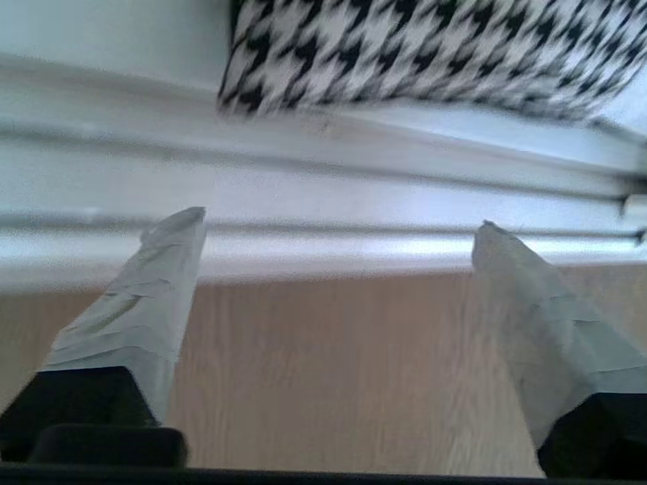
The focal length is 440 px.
distance camera to the cushion at (427, 54): 204 millimetres
